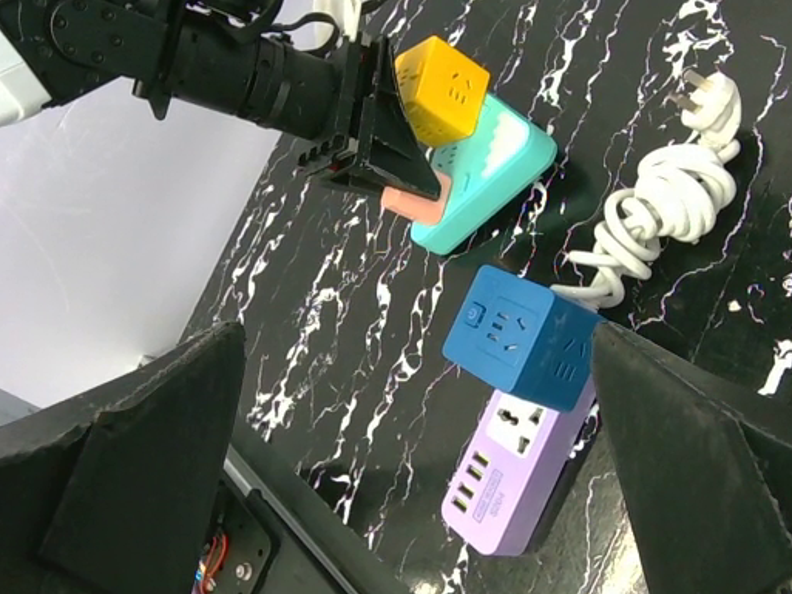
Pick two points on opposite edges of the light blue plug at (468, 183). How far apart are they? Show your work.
Actual size ≈ 13.1 cm
Opposite edges: (414, 241), (527, 121)
Size in the image = √((527 - 414)² + (241 - 121)²) = 165 px
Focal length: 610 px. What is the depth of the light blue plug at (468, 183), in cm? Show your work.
Depth = focal length · actual size / size in the image = 610 · 13.1 / 165 = 48.4 cm
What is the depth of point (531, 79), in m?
0.516
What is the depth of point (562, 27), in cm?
51.6
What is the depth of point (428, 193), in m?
0.453
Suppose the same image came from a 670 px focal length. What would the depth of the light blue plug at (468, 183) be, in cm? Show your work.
Depth = focal length · actual size / size in the image = 670 · 13.1 / 165 = 53.2 cm
